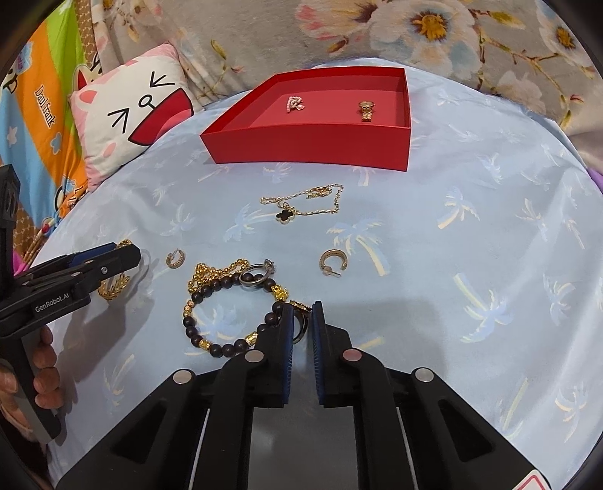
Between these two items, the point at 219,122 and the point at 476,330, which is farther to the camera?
the point at 219,122

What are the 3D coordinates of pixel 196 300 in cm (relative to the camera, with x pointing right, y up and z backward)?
(-7.2, -3.2, -14.4)

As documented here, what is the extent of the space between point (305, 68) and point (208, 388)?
0.58m

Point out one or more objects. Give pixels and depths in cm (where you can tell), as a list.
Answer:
- dark bead bracelet (211,336)
- floral blanket (377,38)
- silver ring (256,277)
- gold watch (366,110): 26.7 cm
- red tray (313,147): 21.6 cm
- cat pillow (132,113): 37.1 cm

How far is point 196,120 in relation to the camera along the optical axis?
16.31 inches

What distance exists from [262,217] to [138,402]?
17.4cm

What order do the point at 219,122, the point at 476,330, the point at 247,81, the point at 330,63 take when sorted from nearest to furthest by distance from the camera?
the point at 476,330 < the point at 219,122 < the point at 330,63 < the point at 247,81

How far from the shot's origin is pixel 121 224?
24.0 centimetres

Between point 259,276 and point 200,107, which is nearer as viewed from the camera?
point 259,276

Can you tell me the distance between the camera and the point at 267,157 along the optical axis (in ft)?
0.81

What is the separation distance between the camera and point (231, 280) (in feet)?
0.49

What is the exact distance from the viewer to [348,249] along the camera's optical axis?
155mm

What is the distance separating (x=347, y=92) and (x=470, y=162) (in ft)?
0.84

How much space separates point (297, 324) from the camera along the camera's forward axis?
0.414ft

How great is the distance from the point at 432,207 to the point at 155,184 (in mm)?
357

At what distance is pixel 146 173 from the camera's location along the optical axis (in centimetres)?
33.2

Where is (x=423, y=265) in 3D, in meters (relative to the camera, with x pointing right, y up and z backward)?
(0.077, -0.008, -0.136)

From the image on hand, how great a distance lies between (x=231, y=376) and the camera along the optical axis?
2.46 inches
